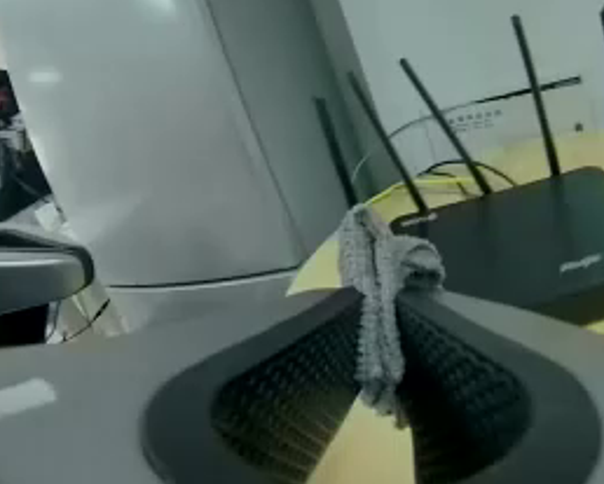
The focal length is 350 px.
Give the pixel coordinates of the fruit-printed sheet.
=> Not in this picture
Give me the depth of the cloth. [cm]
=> ~11.2 centimeters
